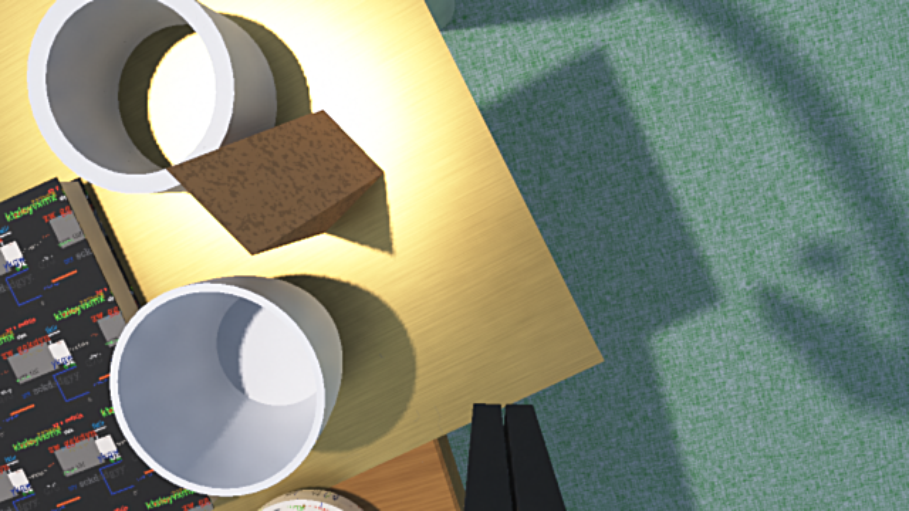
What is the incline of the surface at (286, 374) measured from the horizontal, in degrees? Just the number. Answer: 0
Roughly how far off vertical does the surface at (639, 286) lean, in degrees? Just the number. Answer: 90
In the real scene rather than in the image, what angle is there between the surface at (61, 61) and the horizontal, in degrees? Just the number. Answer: 90
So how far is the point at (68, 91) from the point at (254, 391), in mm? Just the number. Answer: 170
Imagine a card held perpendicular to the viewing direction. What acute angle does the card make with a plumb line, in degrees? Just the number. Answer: 81
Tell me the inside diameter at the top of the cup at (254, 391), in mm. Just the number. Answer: 86
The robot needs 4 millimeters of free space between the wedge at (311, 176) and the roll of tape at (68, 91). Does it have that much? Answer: yes
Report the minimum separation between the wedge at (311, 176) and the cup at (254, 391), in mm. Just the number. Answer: 20
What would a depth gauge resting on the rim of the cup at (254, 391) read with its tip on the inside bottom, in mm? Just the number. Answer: 64
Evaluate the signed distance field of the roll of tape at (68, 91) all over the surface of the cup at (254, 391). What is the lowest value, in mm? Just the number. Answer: 43
